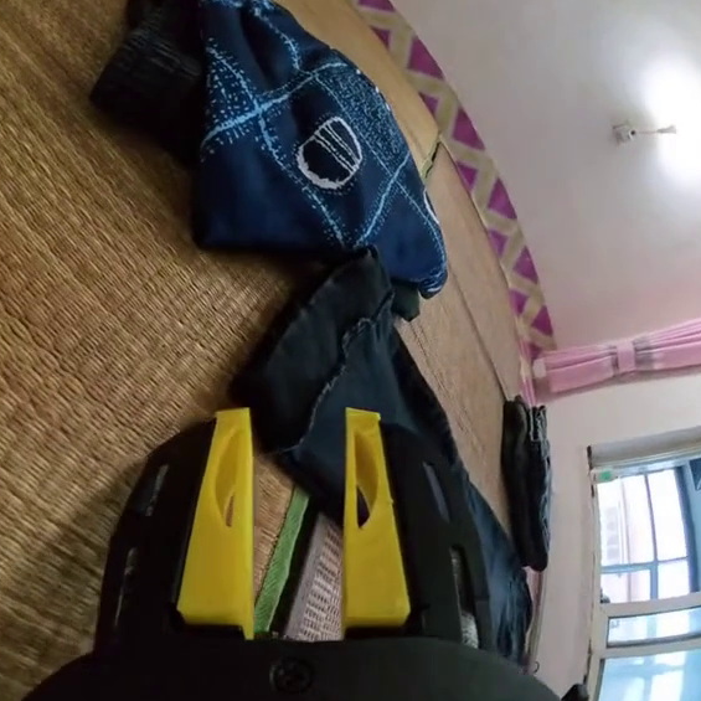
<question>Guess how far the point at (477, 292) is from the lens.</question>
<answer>The depth is 109.7 centimeters.</answer>
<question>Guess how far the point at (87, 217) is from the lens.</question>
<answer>The depth is 14.9 centimeters.</answer>
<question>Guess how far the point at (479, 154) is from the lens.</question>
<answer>The depth is 187.9 centimeters.</answer>
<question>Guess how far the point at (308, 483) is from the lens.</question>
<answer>The depth is 23.4 centimeters.</answer>
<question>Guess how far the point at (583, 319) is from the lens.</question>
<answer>The depth is 230.6 centimeters.</answer>
